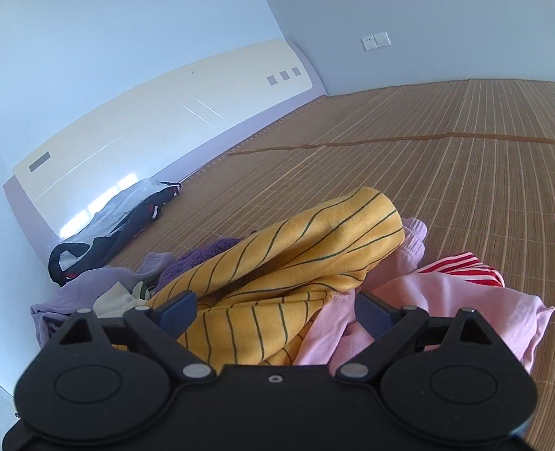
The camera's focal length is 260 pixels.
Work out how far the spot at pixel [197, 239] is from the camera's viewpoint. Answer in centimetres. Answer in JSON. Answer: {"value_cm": 56}
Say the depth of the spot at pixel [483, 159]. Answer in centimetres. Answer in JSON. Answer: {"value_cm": 36}
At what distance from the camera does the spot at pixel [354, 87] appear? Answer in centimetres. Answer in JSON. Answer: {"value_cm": 148}
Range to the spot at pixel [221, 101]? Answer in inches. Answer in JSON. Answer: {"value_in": 48}
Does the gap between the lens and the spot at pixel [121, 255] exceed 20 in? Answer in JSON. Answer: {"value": true}
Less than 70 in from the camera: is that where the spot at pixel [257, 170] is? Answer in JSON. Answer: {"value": true}
